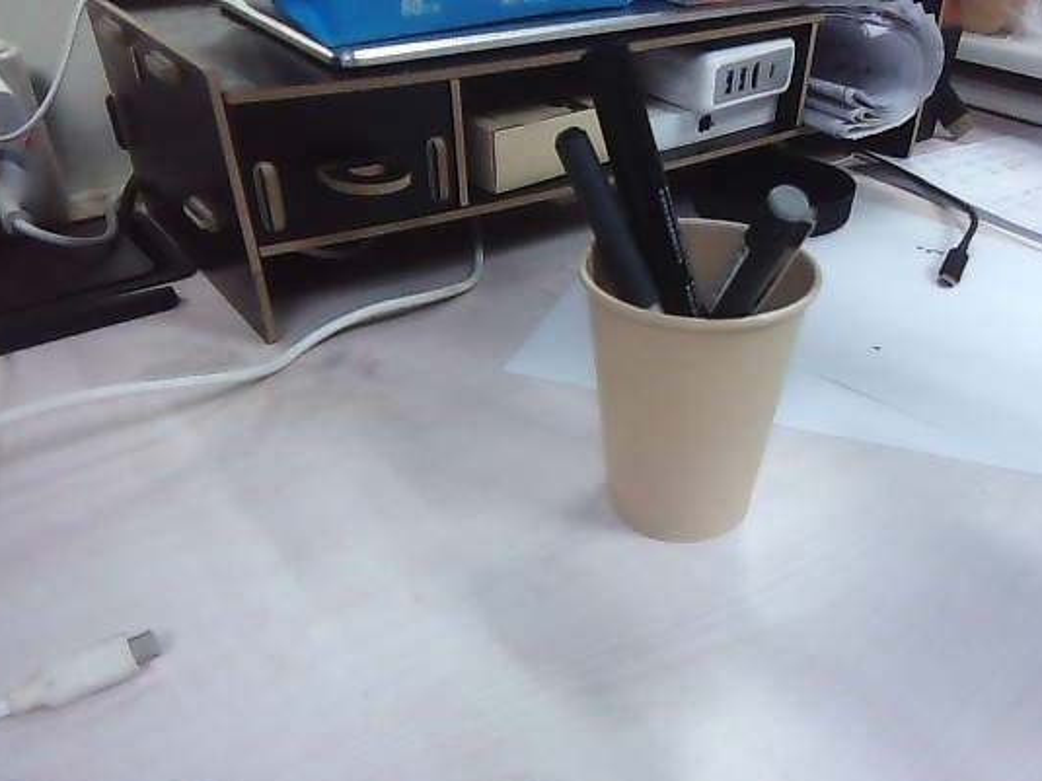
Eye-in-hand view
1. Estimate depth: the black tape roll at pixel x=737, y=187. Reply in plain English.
The estimated depth of the black tape roll at pixel x=737, y=187 from the camera is 54.7 cm.
